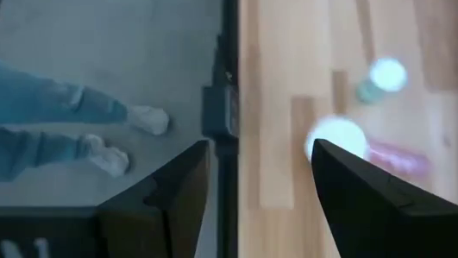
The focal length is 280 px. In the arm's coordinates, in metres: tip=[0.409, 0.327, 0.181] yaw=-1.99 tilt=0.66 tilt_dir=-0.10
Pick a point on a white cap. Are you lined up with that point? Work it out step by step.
White cap: at (334, 129)
Where the gripper would land if lowered straight down: (289, 168)
Error right in the image: about 0.039 m
Error up in the image: about 0.027 m
Image right, in the arm's axes = (cos(yaw), sin(yaw)) = (cos(-1.99), sin(-1.99)) = (-0.407, -0.913)
Image up, in the arm's axes = (-sin(yaw), cos(yaw)) = (0.913, -0.407)
Move = error right * image right + error up * image up = 0.039 * (-0.407, -0.913) + 0.027 * (0.913, -0.407) = (0.009, -0.047) m
New position = tip + move = (0.409, 0.327) + (0.009, -0.047) = (0.418, 0.280) m
Distance to move = sqrt(0.009^2 + (-0.047)^2) = 0.048 m
Lined up (within 0.02 m)? 0.048 >= 0.02, so no
